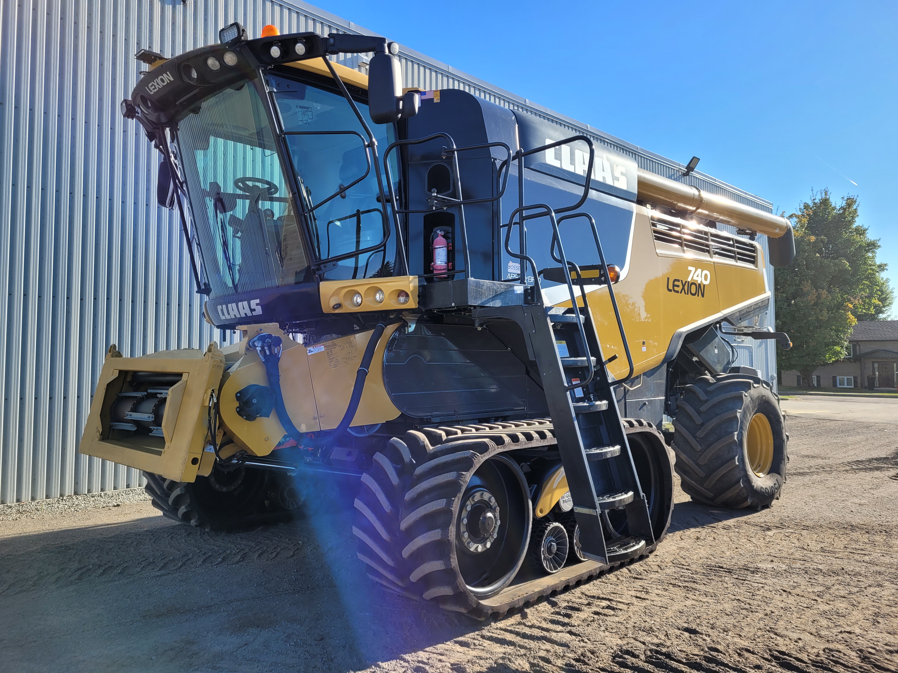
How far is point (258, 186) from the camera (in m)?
5.57
